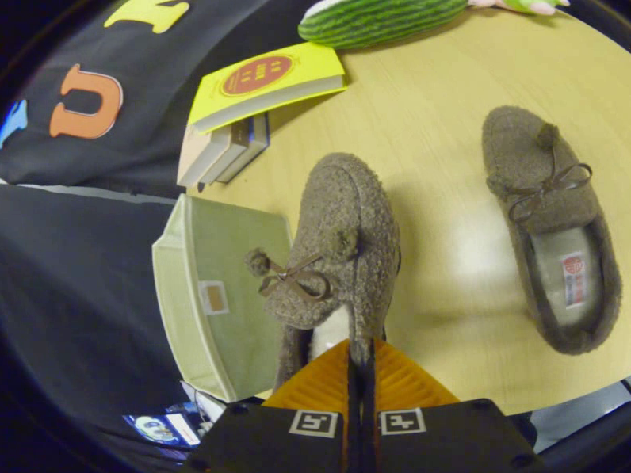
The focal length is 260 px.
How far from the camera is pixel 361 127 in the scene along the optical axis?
0.319 m

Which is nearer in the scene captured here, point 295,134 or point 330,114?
point 330,114

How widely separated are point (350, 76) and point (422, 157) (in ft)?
0.805

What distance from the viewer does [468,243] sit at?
21.3 cm

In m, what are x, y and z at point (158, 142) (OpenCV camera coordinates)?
(-0.541, -0.350, 0.673)

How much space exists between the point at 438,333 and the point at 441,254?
3.77 inches

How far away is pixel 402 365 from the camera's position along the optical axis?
99 millimetres

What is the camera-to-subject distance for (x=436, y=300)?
23.1cm

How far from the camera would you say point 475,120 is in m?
0.211

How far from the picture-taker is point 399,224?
0.878 ft

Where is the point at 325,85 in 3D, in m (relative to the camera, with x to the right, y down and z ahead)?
(0.004, -0.274, 0.337)

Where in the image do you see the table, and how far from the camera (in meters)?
(445, 130), 0.235 meters

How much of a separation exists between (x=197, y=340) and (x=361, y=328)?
37.0cm

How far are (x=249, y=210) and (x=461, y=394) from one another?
372mm

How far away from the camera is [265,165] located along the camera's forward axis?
0.464 meters

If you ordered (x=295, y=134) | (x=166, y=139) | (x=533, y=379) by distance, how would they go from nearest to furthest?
(x=533, y=379), (x=295, y=134), (x=166, y=139)

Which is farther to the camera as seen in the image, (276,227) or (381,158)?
(276,227)

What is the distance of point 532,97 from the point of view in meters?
0.157
